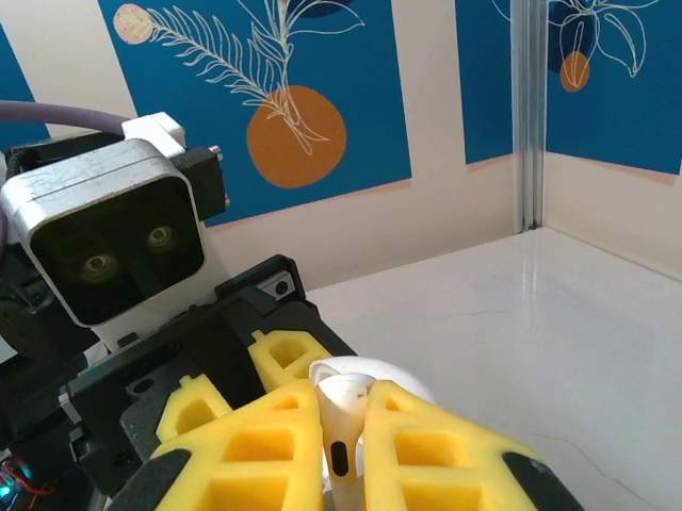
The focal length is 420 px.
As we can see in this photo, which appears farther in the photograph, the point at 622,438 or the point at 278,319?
the point at 622,438

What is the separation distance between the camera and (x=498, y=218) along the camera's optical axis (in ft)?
2.71

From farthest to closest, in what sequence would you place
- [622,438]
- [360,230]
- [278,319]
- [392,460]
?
[360,230] → [622,438] → [278,319] → [392,460]

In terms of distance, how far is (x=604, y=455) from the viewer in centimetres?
33.9

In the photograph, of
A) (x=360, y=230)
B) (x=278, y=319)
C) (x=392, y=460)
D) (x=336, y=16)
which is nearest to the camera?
(x=392, y=460)

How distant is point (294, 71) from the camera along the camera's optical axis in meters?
0.64

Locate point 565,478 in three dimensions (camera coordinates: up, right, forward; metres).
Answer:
(-0.178, 0.180, 0.327)

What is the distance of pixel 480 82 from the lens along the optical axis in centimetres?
71.8

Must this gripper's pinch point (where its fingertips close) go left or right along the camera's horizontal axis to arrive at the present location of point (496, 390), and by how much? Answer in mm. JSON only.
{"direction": "right", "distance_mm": 160}

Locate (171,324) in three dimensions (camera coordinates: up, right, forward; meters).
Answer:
(-0.026, -0.060, 0.151)

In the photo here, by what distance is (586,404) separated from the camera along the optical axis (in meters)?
0.39

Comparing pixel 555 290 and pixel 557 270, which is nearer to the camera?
pixel 555 290

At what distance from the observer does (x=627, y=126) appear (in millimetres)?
586

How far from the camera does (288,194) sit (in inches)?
27.69

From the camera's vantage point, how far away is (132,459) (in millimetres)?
143

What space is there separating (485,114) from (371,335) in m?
0.46

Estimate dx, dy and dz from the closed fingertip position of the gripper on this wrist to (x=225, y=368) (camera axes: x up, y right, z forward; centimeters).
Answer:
(-0.8, -4.3, 6.0)

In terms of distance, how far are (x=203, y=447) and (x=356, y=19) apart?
0.69m

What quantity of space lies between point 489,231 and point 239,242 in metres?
0.49

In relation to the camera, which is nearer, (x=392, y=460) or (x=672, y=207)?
(x=392, y=460)

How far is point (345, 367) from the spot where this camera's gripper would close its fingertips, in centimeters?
1.5

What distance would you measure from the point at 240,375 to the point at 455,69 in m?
0.69

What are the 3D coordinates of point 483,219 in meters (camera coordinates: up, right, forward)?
(0.067, 0.286, 0.820)

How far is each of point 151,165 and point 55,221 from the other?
27 millimetres

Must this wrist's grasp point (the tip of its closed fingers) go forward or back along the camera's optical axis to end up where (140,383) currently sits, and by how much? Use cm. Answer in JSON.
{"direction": "forward", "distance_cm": 3.6}

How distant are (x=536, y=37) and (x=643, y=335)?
50.7 cm

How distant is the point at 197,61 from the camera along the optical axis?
1.967 feet
